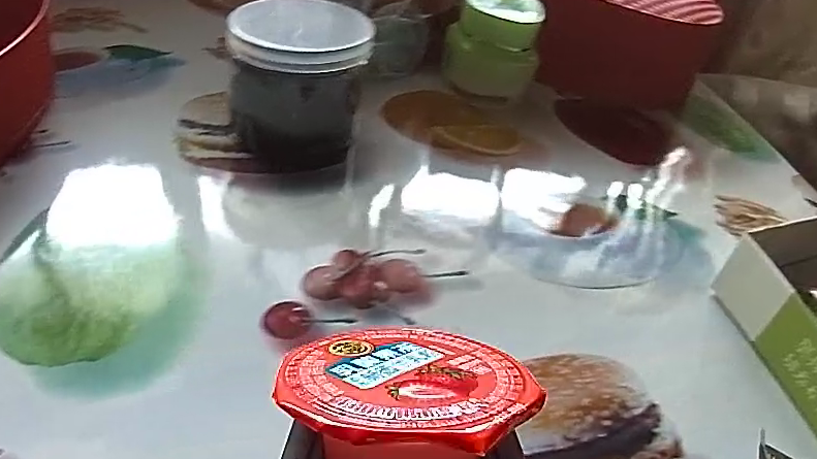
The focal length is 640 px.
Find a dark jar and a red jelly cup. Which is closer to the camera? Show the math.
Dark jar: at (297, 78), depth ≈ 27.8 cm
Red jelly cup: at (405, 438), depth ≈ 9.7 cm
Compare the depths: 9.7 < 27.8
Closer to the camera: red jelly cup
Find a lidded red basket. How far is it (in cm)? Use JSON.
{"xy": [605, 4], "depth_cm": 36.3}
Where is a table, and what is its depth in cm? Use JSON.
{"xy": [152, 222], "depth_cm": 25.6}
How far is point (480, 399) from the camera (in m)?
0.105
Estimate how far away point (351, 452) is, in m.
0.100
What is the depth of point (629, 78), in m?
0.398
